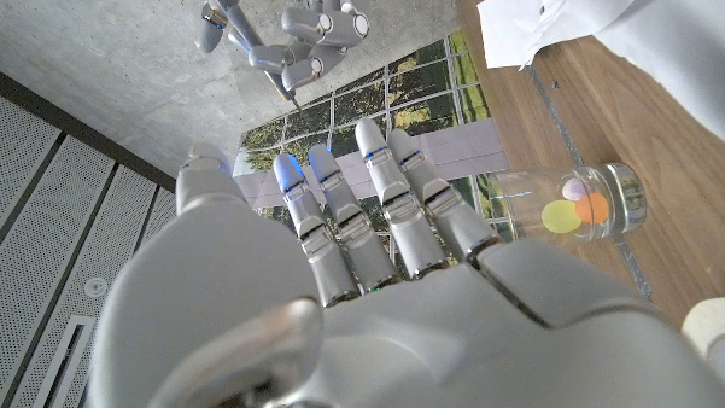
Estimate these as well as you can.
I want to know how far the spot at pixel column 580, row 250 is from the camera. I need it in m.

0.364 m.

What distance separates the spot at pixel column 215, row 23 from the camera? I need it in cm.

Estimated at 23.2 cm.

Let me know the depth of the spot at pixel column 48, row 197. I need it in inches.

About 39.3 in from the camera.

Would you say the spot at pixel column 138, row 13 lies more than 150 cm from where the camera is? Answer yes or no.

no

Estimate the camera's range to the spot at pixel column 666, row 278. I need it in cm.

About 22.8 cm from the camera.

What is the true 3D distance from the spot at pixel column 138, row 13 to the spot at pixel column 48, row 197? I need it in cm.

The distance is about 74.3 cm.

